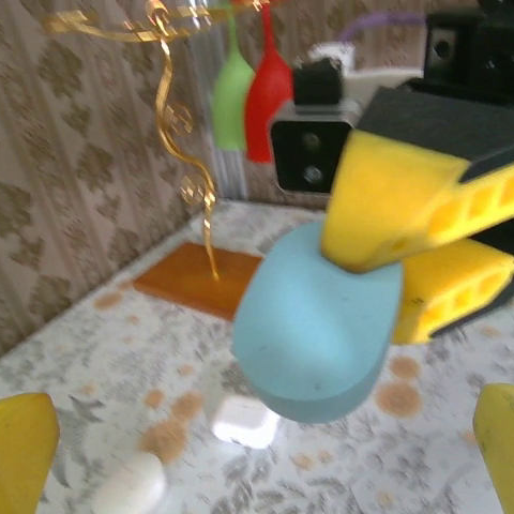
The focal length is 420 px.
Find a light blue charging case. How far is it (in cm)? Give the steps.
Position in the image: (315, 321)
Opposite edges: (273, 410), (343, 270)
Span in the image = √((343 - 273)² + (410 - 270)²) = 157 px
Physical span ≈ 4.0 cm
Depth = focal length × physical span / span in the image = 420 × 4.0 / 157 = 10.7 cm
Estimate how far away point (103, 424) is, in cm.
40.8
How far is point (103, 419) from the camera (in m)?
0.413
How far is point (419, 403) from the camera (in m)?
0.377
